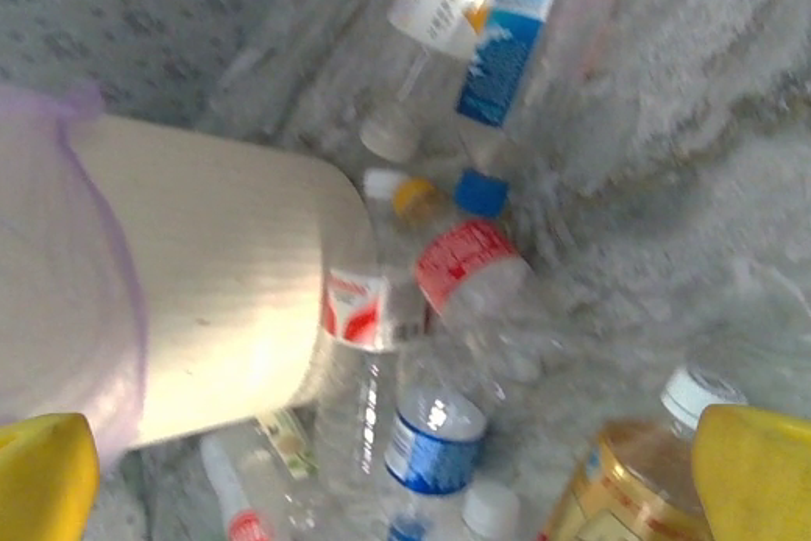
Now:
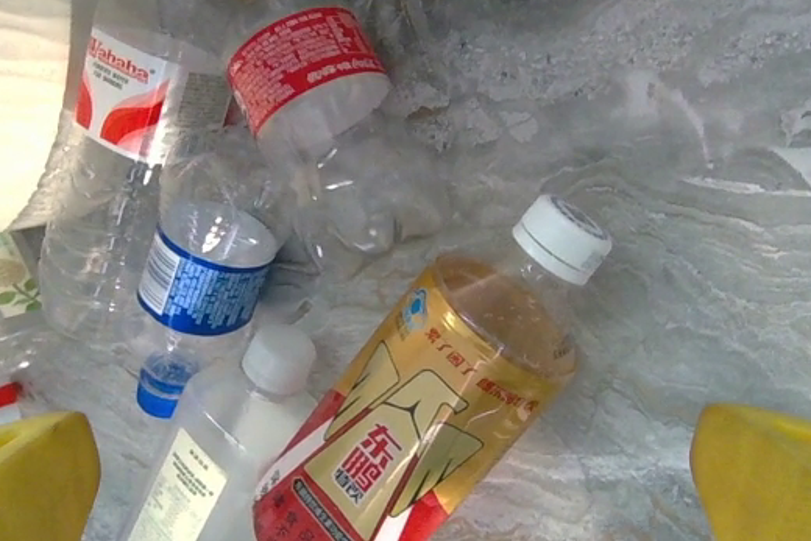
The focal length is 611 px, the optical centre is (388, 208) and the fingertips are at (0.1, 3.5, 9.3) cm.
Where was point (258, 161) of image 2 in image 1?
[463, 356]
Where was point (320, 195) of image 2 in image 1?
[511, 377]
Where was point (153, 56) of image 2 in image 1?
[369, 277]
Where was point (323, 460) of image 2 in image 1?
out of view
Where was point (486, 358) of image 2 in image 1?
[650, 501]
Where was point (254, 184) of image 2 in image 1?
[463, 373]
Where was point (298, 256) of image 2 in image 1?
[503, 429]
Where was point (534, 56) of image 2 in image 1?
[656, 255]
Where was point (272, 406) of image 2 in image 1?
out of view
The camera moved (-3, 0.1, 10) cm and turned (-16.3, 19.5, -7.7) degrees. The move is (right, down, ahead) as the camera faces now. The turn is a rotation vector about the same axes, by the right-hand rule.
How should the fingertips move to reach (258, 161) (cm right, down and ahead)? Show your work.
Match in image 1: (463, 356)
Lens distortion: small
Corrected for the turn = (463, 356) rotated by (16.3, -19.5, 7.7) degrees = (244, 174)
Shift in x = 244 - 258 = -14 px
Pixels from centre = 244 - 388 = -144 px
Depth = (focal length · move right - pixels from centre · move ahead) / shift = (611 · (-3) - (-144) · 10) / (-14) = (-1833 - (-1440)) / (-14) = -393 / (-14) = 28.1 cm
Right of the camera = (x - centre x) · depth / focal length = (258 - 388) · 28.1 / 611 = -6.0 cm
Down from the camera = (y - centre y) · depth / focal length = (161 - 208) · 28.1 / 611 = -2.2 cm
Offset = (right, down, depth) - fingertips = (-6.0, -2.2, 28.1) - (0.1, 3.5, 9.3) = (-6.1, -5.7, 18.8) cm
Between the fingers? no
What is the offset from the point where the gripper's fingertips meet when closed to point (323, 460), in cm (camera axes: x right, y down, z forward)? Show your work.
Match in image 1: out of view, so can't triangulate
Depth by eye ≈ 22.2 cm
Right of the camera = (x - centre x) · depth / focal length = (323 - 388) · 22.2 / 611 = -2.4 cm
Down from the camera = (y - centre y) · depth / focal length = (460 - 208) · 22.2 / 611 = 9.2 cm
Offset = (right, down, depth) - fingertips = (-2.4, 9.2, 22.2) - (0.1, 3.5, 9.3) = (-2.5, 5.7, 12.9) cm
Between the fingers? no
